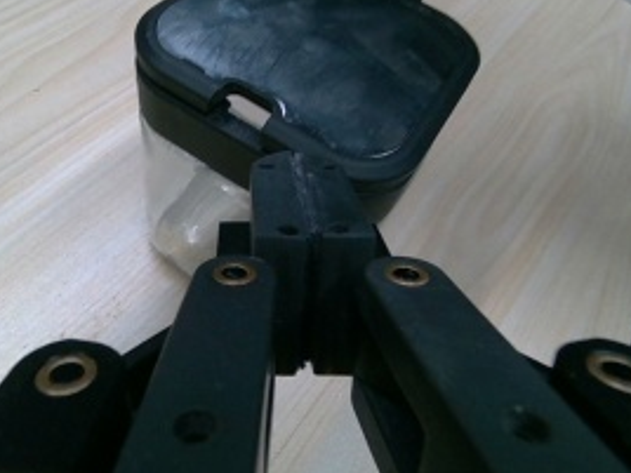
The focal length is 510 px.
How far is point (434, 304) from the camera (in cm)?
6.7
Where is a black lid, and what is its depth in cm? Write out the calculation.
Location: (297, 29)
Endpoints: (140, 68), (476, 68)
Size in the image = 476 - 140 = 336 px
Actual size ≈ 8.3 cm
Depth = focal length * actual size / size in the image = 510 * 8.3 / 336 = 12.6 cm
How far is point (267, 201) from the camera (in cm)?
8.4
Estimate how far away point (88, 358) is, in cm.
6.1
